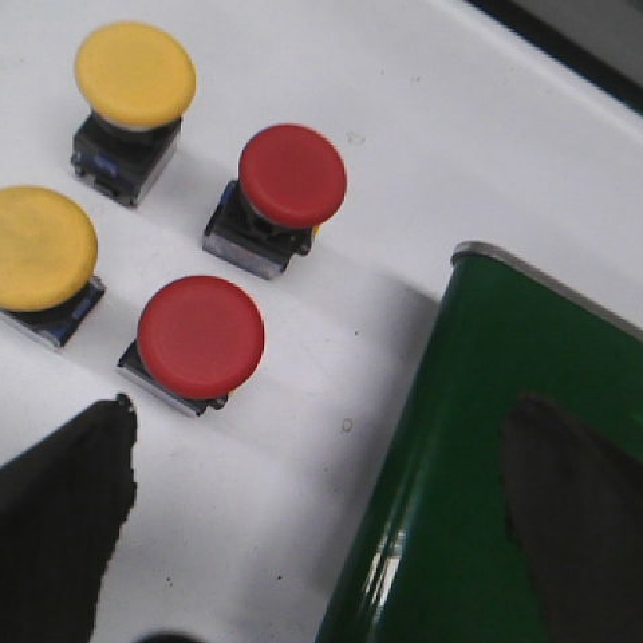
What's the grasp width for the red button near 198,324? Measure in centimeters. 3.7 centimeters or so.
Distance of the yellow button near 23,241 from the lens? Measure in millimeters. It's 189 millimeters away.
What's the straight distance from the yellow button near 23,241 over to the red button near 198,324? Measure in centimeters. That's roughly 5.5 centimeters.
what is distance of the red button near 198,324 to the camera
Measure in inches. About 7.8 inches.
